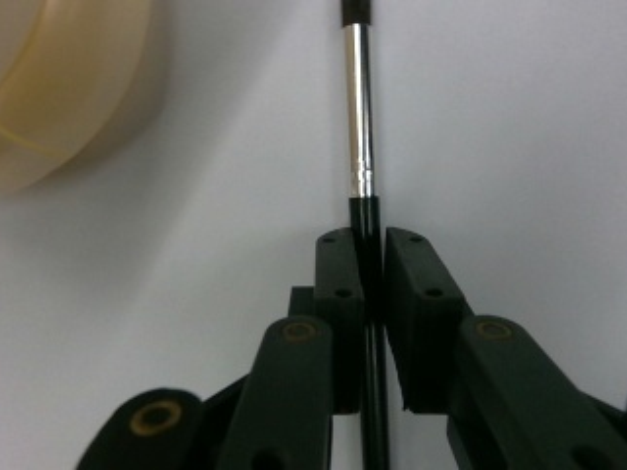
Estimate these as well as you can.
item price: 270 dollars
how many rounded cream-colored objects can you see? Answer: there is one, in the top left corner.
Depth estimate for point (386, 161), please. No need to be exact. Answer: Roughly 0.11 metres
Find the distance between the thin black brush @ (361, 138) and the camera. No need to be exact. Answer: Roughly 0.11 metres
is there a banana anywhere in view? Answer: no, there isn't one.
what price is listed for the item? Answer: the listed price is 270 dollars.
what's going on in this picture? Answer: a black robotic gripper is closed around a thin black stick with a silver metal band, over a plain pale surface with a rounded cream object in the corner.
